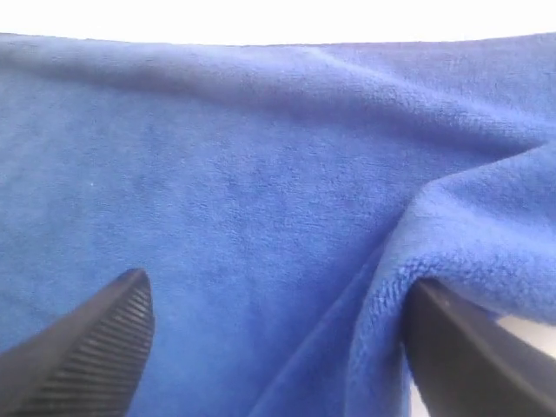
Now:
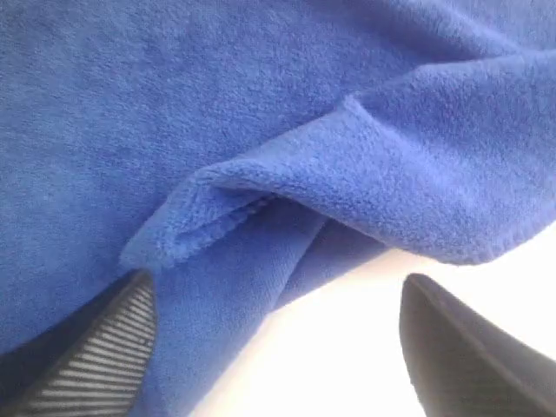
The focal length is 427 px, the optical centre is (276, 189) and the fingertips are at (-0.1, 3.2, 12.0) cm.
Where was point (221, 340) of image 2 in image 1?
out of view
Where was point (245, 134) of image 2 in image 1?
[314, 242]
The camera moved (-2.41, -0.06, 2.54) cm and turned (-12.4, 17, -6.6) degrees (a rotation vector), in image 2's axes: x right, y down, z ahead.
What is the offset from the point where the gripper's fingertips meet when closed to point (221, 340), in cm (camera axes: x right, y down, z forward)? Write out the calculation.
Same point in image 1: out of view, so can't triangulate
Depth by eye ≈ 14.6 cm
Right of the camera = (x − centre x) × depth ÷ focal length = (221 − 276) × 14.6 ÷ 427 = -1.9 cm
Down from the camera = (y − centre y) × depth ÷ focal length = (340 − 189) × 14.6 ÷ 427 = 5.2 cm
Offset = (right, down, depth) − fingertips = (-1.9, 5.2, 14.6) − (-0.1, 3.2, 12.0) = (-1.8, 2.0, 2.6) cm
Between the fingers? no
